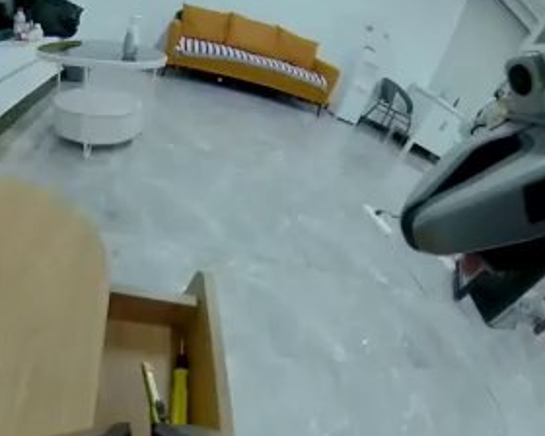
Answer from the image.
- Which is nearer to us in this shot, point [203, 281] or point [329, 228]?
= point [203, 281]
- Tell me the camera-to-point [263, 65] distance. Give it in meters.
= 2.89
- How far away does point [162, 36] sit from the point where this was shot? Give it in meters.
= 2.90
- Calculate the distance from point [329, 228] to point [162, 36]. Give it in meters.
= 2.76
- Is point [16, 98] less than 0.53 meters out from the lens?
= no
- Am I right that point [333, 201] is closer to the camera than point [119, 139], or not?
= no
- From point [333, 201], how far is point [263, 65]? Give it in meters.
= 1.78
